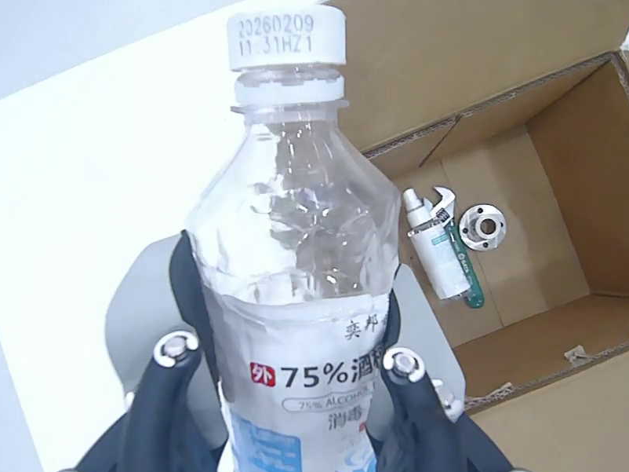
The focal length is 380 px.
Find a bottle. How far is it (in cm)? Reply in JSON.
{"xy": [294, 230], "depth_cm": 9.2}
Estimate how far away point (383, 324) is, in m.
0.111
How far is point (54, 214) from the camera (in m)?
0.494
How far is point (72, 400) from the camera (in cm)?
49.6
